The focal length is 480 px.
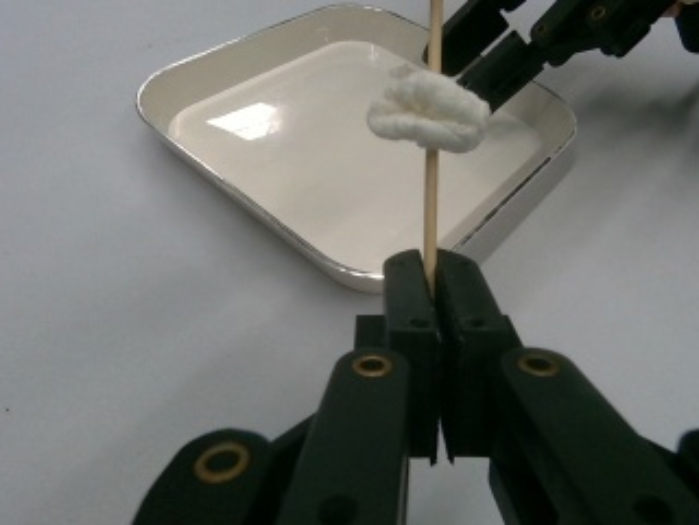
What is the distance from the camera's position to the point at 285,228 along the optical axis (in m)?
0.158

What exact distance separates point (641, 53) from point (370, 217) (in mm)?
241

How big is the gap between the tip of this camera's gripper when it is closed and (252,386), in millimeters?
61

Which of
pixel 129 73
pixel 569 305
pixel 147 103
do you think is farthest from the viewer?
pixel 129 73

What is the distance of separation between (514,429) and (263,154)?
16.9 cm

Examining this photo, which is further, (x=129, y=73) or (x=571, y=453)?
(x=129, y=73)

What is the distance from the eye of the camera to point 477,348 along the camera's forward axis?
0.074 meters

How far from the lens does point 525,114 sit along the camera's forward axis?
0.751 ft

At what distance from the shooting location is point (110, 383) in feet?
0.460

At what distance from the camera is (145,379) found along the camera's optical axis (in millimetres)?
142

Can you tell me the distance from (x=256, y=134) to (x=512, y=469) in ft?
0.596

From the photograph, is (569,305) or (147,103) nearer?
(569,305)

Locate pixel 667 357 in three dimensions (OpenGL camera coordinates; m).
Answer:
(0.109, -0.033, -0.155)

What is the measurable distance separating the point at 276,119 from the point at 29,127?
4.08 inches

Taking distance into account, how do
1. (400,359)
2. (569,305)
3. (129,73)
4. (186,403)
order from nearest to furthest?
(400,359)
(186,403)
(569,305)
(129,73)

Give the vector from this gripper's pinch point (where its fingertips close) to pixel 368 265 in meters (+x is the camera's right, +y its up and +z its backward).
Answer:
(-0.009, 0.006, -0.059)

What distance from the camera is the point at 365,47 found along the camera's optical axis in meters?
0.267

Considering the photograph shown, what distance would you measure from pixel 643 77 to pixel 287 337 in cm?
26.9

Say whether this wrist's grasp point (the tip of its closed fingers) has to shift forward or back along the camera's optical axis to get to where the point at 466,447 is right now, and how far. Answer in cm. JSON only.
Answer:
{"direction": "back", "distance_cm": 3.7}

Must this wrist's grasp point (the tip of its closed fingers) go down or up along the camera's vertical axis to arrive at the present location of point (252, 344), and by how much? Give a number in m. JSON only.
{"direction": "down", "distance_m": 0.018}

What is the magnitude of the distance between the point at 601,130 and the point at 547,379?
21.9 centimetres

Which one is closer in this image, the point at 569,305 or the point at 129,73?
the point at 569,305

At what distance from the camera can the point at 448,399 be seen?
80 millimetres

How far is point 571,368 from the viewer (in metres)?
0.066

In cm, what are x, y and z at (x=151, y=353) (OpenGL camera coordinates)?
(-6.0, -2.8, -14.7)

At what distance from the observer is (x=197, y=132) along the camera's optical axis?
0.693 ft

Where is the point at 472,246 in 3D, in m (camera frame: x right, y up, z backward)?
(0.048, 0.006, -0.183)
